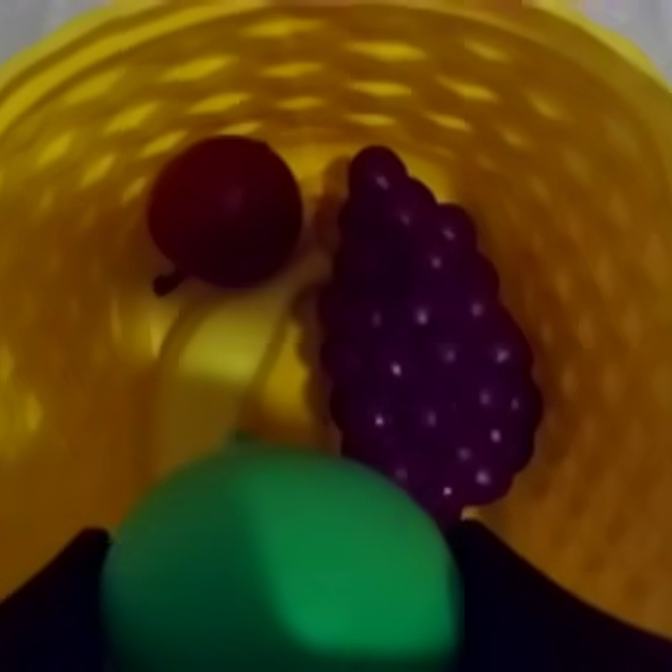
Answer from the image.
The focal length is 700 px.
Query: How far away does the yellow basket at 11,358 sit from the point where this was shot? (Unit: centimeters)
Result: About 19.6 cm.
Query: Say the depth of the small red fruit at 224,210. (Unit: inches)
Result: About 8.6 in.
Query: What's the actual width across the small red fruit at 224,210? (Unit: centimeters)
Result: About 5.1 cm.
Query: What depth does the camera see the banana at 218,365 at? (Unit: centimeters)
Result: About 23.9 cm.
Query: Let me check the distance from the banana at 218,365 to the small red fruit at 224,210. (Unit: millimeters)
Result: About 55 mm.
